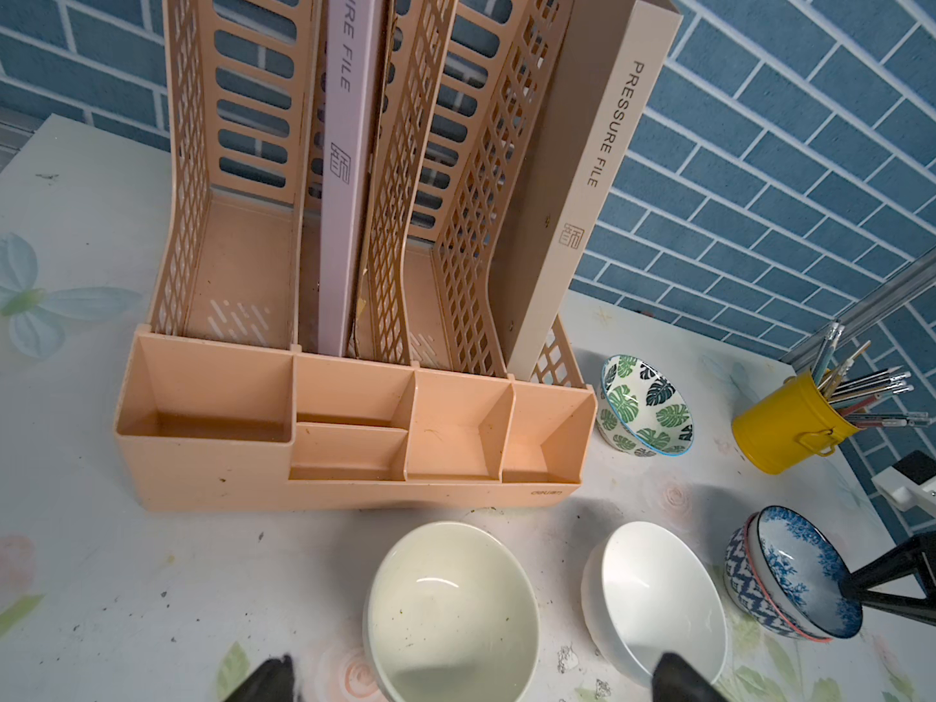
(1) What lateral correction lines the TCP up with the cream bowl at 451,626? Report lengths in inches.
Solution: Left: 0.7 in.
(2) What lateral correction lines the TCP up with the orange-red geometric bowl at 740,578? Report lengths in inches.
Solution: Right: 10.1 in.
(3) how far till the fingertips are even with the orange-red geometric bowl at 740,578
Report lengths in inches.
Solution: 9.5 in.
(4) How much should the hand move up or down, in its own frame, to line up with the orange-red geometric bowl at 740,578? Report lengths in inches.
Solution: Down: 9.4 in.
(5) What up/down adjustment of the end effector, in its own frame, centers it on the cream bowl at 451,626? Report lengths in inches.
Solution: Down: 7.4 in.
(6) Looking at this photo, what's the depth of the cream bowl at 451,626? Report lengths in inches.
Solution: 12.4 in.
